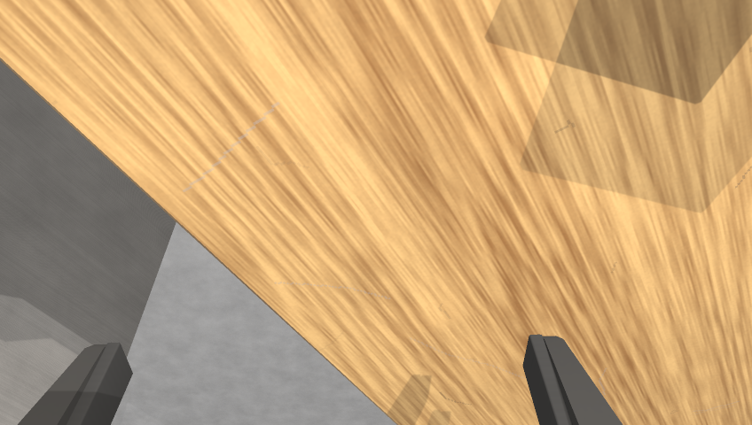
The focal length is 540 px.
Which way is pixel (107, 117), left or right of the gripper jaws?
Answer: left
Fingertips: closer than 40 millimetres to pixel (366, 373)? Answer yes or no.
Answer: no
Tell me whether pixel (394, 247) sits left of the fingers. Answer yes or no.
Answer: no
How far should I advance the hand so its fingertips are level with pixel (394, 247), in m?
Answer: 0.027
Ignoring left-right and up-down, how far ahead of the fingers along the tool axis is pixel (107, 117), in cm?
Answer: 2.2
